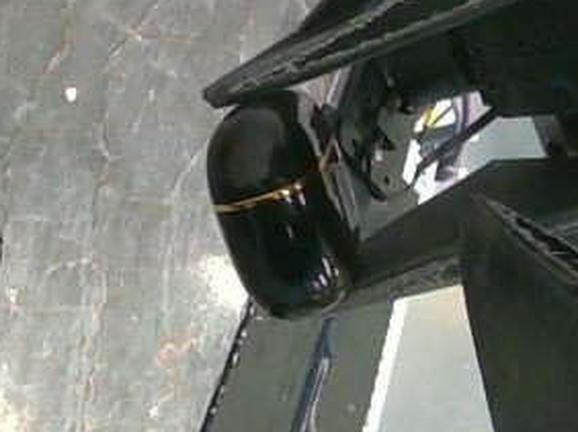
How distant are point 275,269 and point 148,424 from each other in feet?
0.826

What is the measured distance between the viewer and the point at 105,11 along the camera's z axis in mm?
394

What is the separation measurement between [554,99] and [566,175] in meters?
0.023

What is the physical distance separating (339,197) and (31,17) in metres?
0.248

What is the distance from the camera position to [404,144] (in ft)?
1.906

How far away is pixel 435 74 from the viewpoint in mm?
542

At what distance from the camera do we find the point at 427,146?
62.5cm

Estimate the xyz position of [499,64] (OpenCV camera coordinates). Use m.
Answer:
(0.055, -0.040, 0.210)

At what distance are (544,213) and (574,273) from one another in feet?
0.216

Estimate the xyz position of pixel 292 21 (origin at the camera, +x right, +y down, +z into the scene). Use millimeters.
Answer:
(2, -127, 515)

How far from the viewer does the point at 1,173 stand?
13.30 inches

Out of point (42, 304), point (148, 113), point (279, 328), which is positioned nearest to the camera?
point (42, 304)

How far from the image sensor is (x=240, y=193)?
0.150m

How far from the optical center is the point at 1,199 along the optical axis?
33.7 centimetres

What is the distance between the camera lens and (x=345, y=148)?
0.519m

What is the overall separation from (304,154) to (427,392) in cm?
44.1

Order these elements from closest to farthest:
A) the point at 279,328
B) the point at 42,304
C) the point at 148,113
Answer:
the point at 42,304, the point at 148,113, the point at 279,328

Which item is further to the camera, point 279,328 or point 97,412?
point 279,328

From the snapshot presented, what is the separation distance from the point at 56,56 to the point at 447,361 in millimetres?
362

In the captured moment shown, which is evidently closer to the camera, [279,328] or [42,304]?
[42,304]

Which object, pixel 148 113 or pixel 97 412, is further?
pixel 148 113

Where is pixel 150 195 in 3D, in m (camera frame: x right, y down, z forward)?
(-0.070, -0.011, 0.401)

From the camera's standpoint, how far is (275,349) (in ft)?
1.485
